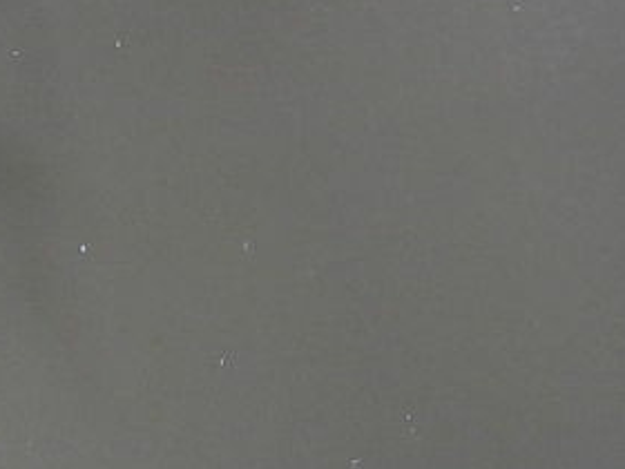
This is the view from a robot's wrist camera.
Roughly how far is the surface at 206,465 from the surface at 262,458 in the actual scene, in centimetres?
2.1cm.
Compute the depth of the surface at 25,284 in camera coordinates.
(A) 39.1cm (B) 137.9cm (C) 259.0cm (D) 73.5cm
A
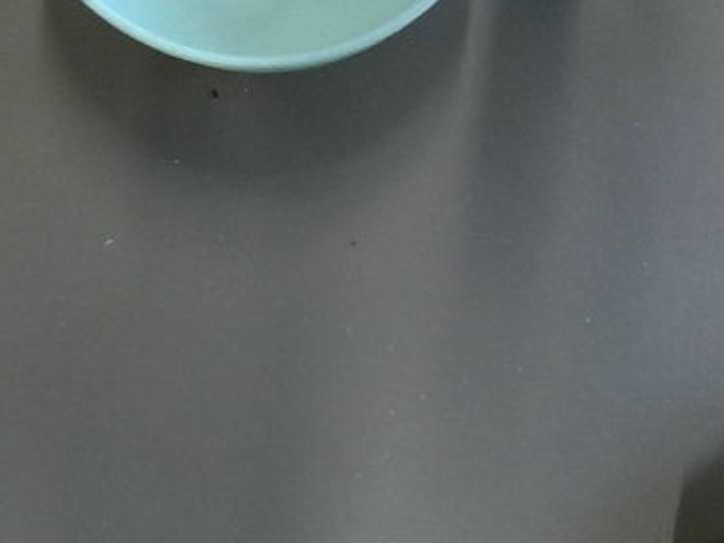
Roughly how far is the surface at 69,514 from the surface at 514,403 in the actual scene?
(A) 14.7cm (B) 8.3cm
A
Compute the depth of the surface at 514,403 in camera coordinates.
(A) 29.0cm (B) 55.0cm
A
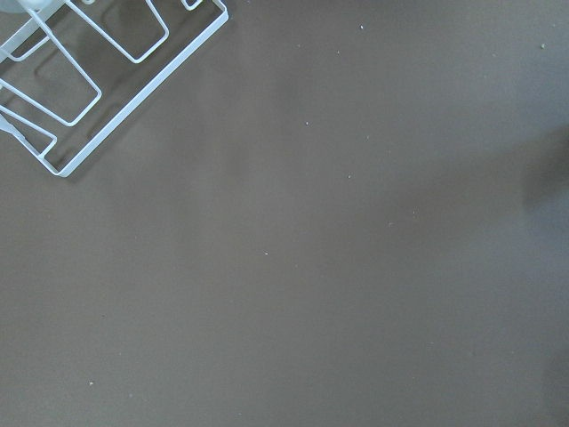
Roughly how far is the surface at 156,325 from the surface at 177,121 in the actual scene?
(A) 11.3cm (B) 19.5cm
B
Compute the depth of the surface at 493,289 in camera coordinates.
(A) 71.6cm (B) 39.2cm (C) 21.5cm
B
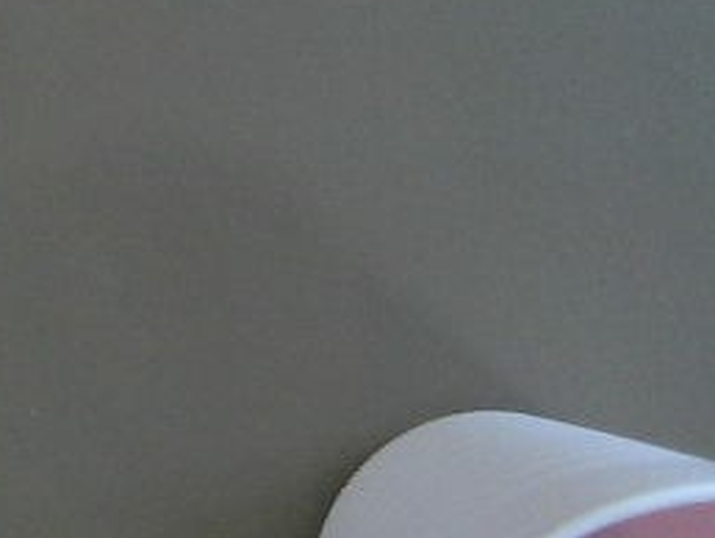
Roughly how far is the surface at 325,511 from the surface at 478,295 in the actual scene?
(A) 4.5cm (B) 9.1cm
A
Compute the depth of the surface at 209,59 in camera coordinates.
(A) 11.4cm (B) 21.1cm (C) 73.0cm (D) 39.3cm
B
